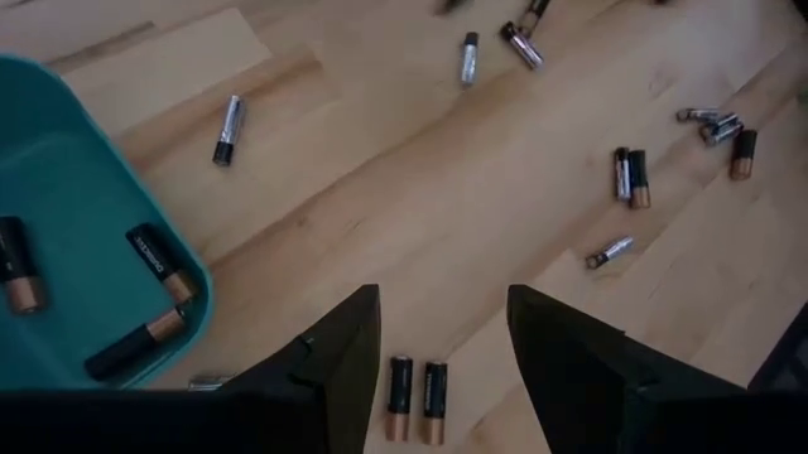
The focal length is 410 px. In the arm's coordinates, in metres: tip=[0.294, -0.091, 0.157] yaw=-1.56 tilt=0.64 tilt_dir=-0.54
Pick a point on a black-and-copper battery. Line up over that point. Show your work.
Black-and-copper battery: at (20, 279)
Where the gripper would land: (331, 304)
Offset right in the picture ~ -0.156 m
Offset up in the picture ~ 0.012 m
Picture right, in the arm's axes = (cos(yaw), sin(yaw)) = (cos(-1.56), sin(-1.56)) = (0.011, -1.000)
Picture up, in the arm's axes = (-sin(yaw), cos(yaw)) = (1.000, 0.011)
Move = offset right * picture right + offset up * picture up = -0.156 * (0.011, -1.000) + 0.012 * (1.000, 0.011) = (0.010, 0.156) m
Goal = tip + move = (0.294, -0.091) + (0.010, 0.156) = (0.304, 0.065) m
Distance to move = sqrt(0.010**2 + 0.156**2) = 0.156 m
Lined up already (within 0.02 m)? 0.156 >= 0.02, so no
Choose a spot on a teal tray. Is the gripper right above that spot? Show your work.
Teal tray: at (73, 191)
Where the gripper would land: (331, 304)
Offset right in the picture ~ -0.142 m
Offset up in the picture ~ 0.061 m
Picture right, in the arm's axes = (cos(yaw), sin(yaw)) = (cos(-1.56), sin(-1.56)) = (0.011, -1.000)
Picture up, in the arm's axes = (-sin(yaw), cos(yaw)) = (1.000, 0.011)
Move = offset right * picture right + offset up * picture up = -0.142 * (0.011, -1.000) + 0.061 * (1.000, 0.011) = (0.059, 0.143) m
Goal = tip + move = (0.294, -0.091) + (0.059, 0.143) = (0.353, 0.052) m
Distance to move = sqrt(0.059**2 + 0.143**2) = 0.155 m
Lined up (within 0.02 m)? 0.155 >= 0.02, so no
